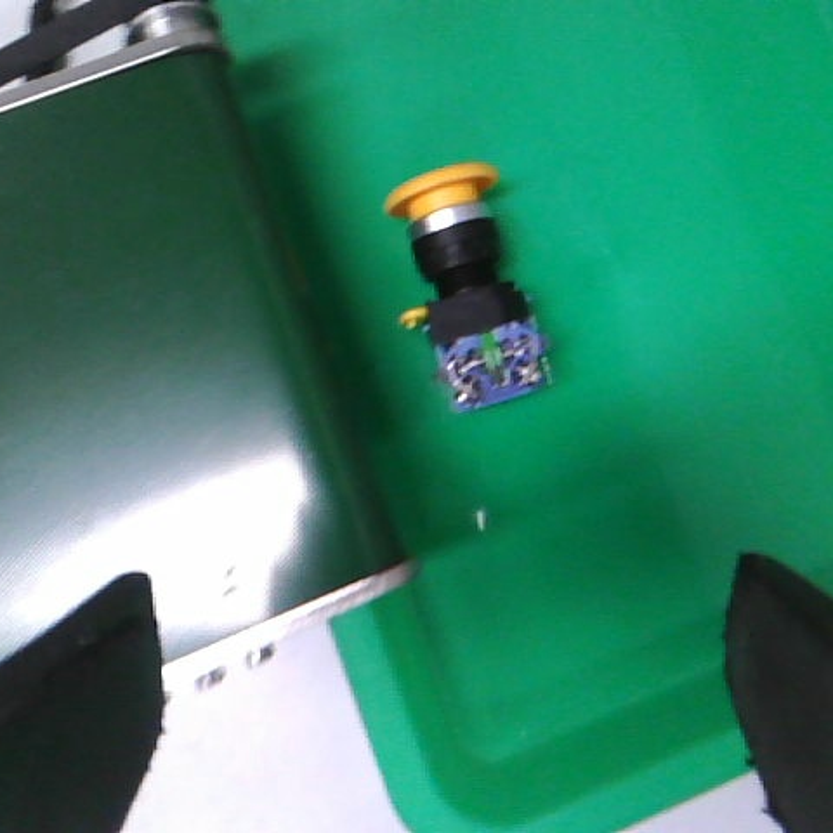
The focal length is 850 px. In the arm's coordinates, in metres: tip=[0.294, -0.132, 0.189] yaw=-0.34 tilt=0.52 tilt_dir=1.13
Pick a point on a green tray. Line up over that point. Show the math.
Green tray: at (743, 203)
Where the gripper would land: (429, 572)
Offset right in the image ≈ 0.117 m
Offset up in the image ≈ 0.128 m
Image right, in the arm's axes = (cos(yaw), sin(yaw)) = (cos(-0.34), sin(-0.34)) = (0.943, -0.333)
Image up, in the arm's axes = (-sin(yaw), cos(yaw)) = (0.333, 0.943)
Move = offset right × image right + offset up × image up = 0.117 × (0.943, -0.333) + 0.128 × (0.333, 0.943) = (0.153, 0.082) m
Goal = tip + move = (0.294, -0.132) + (0.153, 0.082) = (0.447, -0.050) m
Length of the move = √(0.153² + 0.082²) = 0.174 m
Lined up before moving (within 0.02 m)? 0.174 ≥ 0.02, so no
